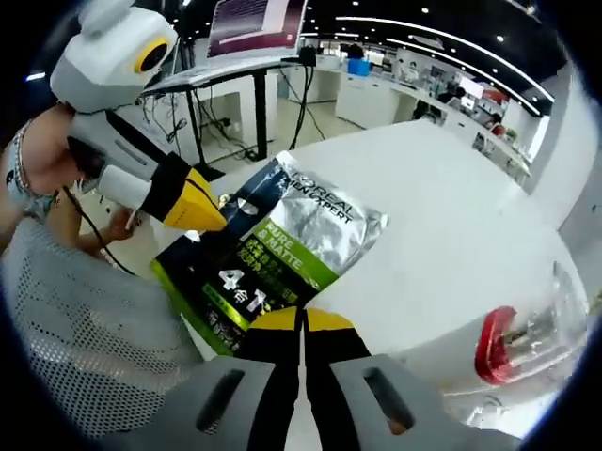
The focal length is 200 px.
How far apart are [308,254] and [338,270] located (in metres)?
0.023

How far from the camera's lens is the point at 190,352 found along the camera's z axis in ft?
0.439

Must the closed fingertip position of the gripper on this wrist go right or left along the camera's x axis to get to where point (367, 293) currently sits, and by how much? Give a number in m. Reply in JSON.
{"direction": "right", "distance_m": 0.055}

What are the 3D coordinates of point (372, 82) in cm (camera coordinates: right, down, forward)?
(89.2, -180.1, 199.6)

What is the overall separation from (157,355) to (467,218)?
19.28 inches

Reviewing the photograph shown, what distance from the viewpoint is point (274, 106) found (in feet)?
5.676

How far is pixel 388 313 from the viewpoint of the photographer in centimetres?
17.4

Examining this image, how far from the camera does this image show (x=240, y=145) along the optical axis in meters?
1.797

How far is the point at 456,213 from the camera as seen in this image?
29.3cm

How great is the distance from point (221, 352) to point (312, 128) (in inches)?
102.01

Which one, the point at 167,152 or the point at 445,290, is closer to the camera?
the point at 167,152

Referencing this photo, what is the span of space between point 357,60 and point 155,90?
9.438 ft

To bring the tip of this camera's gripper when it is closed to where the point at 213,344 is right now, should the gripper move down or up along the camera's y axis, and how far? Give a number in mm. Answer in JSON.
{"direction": "down", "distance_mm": 27}

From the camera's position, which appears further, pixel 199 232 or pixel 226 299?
pixel 199 232

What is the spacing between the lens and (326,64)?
245.0cm

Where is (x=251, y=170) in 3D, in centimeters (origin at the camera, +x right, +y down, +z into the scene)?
(-8.8, -8.7, 32.6)

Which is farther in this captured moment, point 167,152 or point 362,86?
point 362,86

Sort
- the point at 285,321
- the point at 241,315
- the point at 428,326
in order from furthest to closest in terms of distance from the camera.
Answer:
the point at 428,326, the point at 241,315, the point at 285,321

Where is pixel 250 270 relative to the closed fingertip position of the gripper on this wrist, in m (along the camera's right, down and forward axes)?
(-0.047, -0.022, 0.002)

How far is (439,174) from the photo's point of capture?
384mm

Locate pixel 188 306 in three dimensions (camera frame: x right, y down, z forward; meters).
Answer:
(-0.079, 0.059, 0.112)

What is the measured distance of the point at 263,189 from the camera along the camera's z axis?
0.159 m

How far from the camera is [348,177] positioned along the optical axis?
330mm

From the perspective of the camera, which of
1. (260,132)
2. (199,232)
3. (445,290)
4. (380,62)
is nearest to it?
(199,232)

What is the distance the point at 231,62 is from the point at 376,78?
3134 mm

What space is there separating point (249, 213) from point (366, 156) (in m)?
0.325

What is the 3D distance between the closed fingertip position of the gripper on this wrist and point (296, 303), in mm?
16
